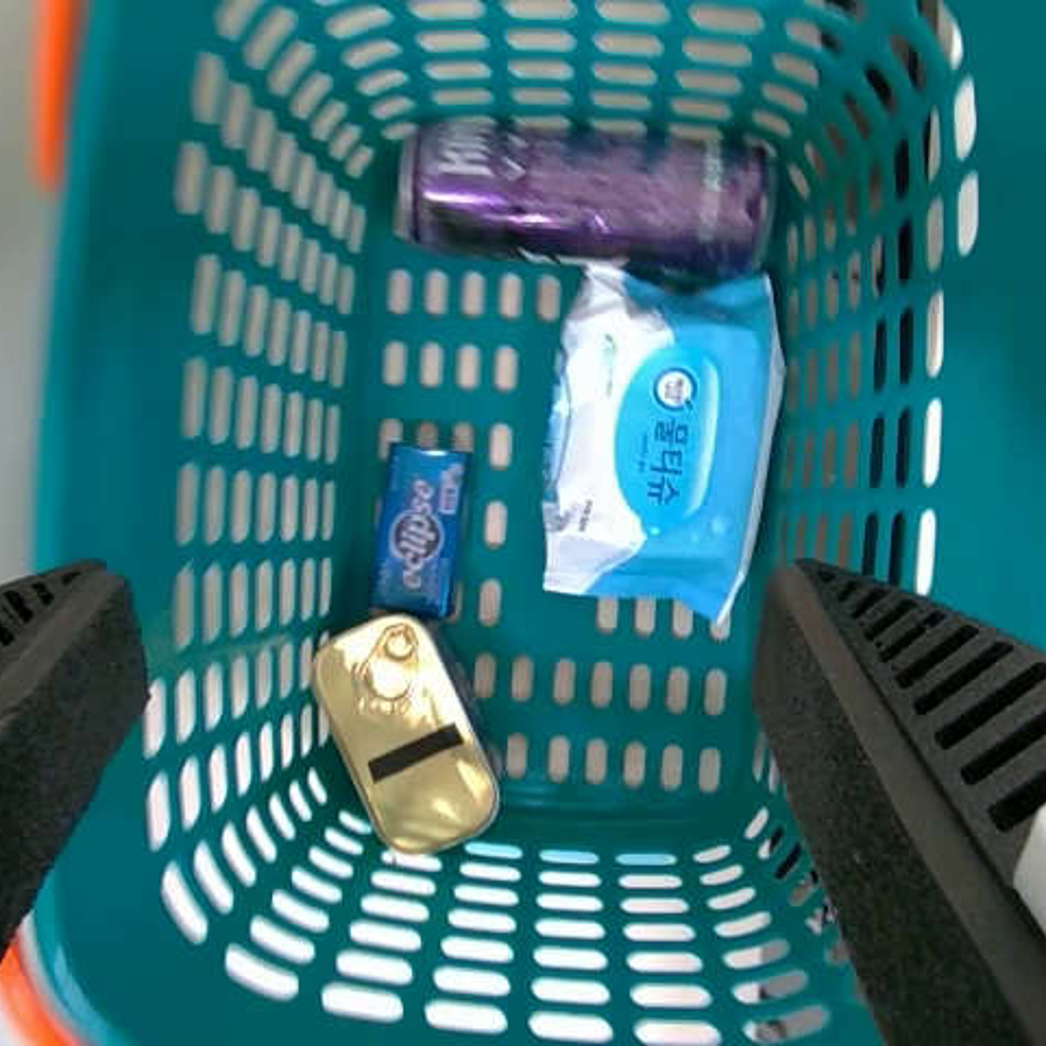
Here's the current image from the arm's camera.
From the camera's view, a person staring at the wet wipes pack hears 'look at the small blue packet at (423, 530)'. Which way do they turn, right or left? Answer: Left
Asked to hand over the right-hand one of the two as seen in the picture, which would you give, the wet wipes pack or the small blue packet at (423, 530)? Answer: The wet wipes pack
